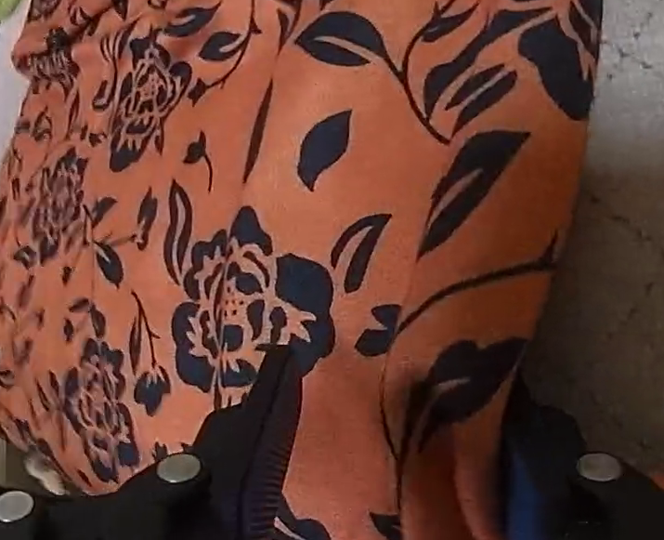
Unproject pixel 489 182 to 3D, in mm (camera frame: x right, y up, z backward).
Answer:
(31, 17, -108)

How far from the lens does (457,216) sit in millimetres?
110

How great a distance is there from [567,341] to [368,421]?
0.050 metres

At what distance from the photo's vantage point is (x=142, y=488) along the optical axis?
7.8cm

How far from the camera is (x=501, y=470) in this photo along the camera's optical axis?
0.304 feet

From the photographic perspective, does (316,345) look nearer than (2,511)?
No

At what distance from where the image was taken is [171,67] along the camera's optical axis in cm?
23.5

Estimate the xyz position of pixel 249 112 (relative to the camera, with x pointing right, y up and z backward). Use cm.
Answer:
(-2.9, 5.3, -18.9)

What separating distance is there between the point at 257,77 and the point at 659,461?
6.62 inches

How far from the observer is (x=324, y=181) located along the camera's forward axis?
154 mm

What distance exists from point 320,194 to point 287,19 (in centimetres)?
6.9

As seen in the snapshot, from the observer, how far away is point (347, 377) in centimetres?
14.0

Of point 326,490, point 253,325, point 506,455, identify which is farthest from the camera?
point 253,325

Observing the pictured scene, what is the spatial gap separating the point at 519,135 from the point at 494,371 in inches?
1.88

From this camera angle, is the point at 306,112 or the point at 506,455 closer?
the point at 506,455

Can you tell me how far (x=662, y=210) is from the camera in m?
0.105

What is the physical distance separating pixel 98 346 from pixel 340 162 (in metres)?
0.148

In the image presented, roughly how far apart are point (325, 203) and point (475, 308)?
0.211 ft

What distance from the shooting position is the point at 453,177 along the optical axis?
0.116 m

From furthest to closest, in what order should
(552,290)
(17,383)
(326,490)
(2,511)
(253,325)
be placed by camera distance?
(17,383) > (253,325) > (326,490) > (552,290) > (2,511)

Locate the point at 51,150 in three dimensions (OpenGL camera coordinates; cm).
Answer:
(-18.4, 7.3, -33.4)

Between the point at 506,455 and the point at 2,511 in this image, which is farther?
the point at 506,455

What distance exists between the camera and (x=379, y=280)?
0.139m
